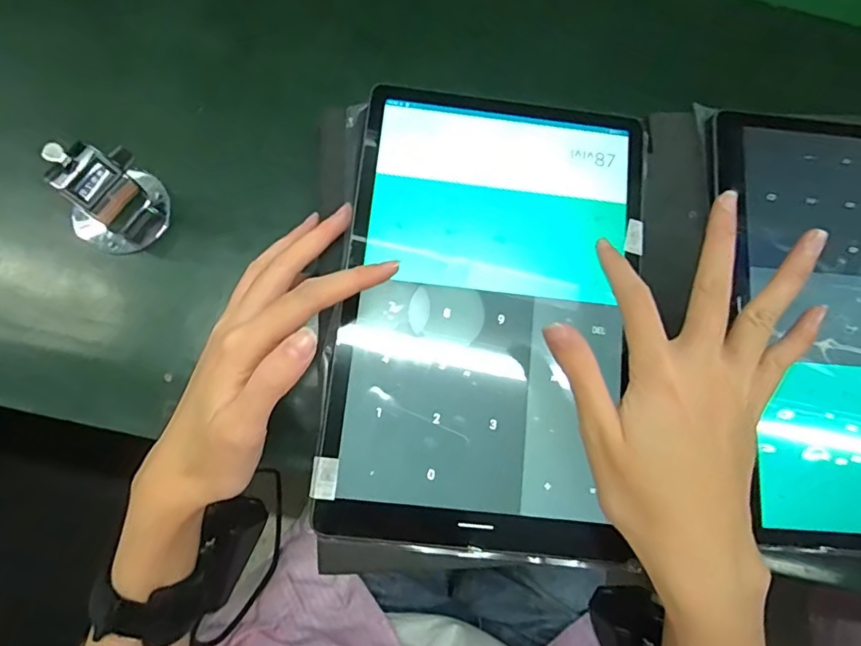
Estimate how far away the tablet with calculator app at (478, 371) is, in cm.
30.0
